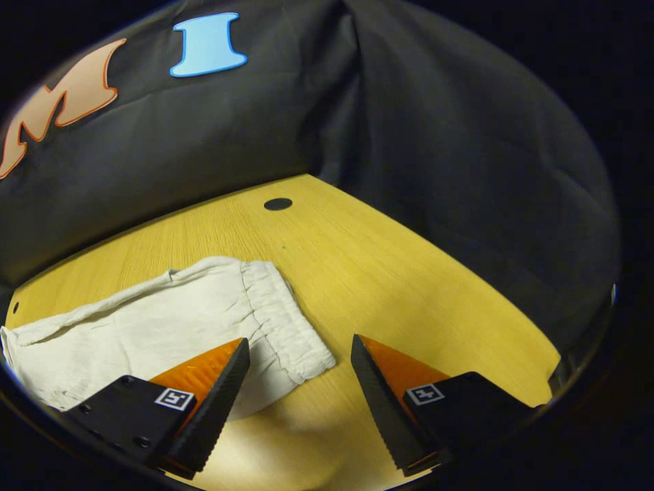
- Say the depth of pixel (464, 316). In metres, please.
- I'd say 0.194 m.
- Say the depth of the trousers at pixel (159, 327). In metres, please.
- I'd say 0.161 m.
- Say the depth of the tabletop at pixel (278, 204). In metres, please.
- I'd say 0.410 m.
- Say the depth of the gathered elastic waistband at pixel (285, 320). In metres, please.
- I'd say 0.177 m.
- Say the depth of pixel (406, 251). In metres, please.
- I'd say 0.286 m.
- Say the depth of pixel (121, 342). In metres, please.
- I'd say 0.130 m.
